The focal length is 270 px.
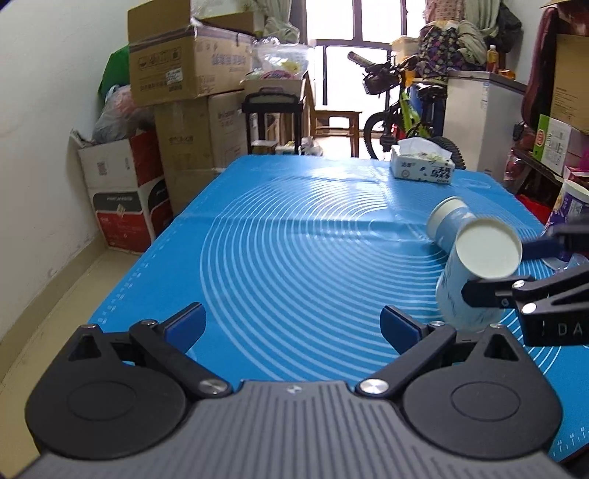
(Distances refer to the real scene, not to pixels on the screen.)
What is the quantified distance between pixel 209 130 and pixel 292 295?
72.9 cm

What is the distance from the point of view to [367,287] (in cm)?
27.4

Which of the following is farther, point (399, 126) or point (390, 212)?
point (399, 126)

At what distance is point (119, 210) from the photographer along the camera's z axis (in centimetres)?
98.4

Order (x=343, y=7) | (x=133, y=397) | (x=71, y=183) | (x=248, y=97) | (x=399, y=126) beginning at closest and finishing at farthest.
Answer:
(x=133, y=397) < (x=248, y=97) < (x=71, y=183) < (x=399, y=126) < (x=343, y=7)

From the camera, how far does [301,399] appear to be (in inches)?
2.18

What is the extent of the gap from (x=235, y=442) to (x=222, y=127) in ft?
3.08

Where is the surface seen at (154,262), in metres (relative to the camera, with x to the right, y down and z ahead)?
(-0.178, 0.026, 0.316)

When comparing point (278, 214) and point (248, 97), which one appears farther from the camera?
point (248, 97)

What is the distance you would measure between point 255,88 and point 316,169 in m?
0.44

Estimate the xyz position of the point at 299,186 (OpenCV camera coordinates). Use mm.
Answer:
(8, -102, 505)

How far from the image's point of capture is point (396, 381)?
0.201ft

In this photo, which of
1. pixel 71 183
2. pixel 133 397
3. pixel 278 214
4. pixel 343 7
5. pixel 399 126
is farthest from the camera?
pixel 343 7

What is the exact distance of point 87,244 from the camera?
102.9 centimetres

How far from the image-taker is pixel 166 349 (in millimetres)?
75

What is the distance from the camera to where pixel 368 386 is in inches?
2.36

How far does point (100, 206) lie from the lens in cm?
99.9

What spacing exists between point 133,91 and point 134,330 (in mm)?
926

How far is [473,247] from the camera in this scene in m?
0.16

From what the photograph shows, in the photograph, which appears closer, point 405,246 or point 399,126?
point 405,246

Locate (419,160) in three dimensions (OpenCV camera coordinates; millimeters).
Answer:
(256, -167, 510)

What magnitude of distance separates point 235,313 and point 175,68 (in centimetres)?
74.7

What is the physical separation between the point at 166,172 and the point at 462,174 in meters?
0.97
